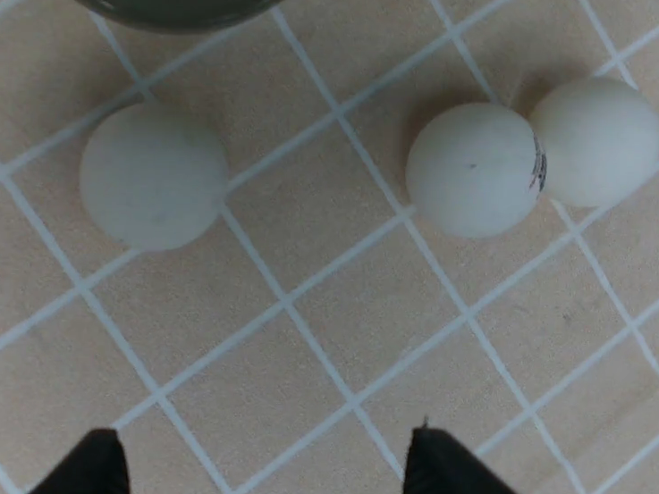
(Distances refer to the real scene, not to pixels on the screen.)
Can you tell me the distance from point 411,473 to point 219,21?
0.094 metres

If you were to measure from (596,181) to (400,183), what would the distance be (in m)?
0.058

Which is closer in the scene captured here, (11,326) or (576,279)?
(11,326)

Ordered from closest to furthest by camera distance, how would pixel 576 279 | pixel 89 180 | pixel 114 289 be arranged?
pixel 89 180, pixel 114 289, pixel 576 279

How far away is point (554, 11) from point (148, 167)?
0.159 meters

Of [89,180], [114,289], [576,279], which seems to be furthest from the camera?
[576,279]

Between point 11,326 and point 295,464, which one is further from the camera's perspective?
point 295,464

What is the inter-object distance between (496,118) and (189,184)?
9.1 centimetres

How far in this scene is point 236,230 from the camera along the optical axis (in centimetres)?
24.5

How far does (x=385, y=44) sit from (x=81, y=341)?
13.4cm

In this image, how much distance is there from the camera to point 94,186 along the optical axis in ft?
0.669

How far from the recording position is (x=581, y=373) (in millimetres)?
281

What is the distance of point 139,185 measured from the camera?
0.201 meters

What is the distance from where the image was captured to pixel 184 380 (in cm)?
23.6

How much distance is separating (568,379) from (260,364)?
10.7 cm

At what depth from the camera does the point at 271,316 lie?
0.246 metres

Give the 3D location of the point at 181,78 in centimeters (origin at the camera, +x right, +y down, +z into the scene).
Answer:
(-4.4, -5.1, 24.3)

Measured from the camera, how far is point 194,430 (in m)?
0.236

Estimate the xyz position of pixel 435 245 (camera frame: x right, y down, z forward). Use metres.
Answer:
(0.034, 0.000, 0.266)

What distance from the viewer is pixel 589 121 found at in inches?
9.72

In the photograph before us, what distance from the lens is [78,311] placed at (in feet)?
0.746

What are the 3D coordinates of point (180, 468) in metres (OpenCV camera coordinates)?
(-0.044, 0.066, 0.234)

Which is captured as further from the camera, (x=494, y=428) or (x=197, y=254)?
(x=494, y=428)
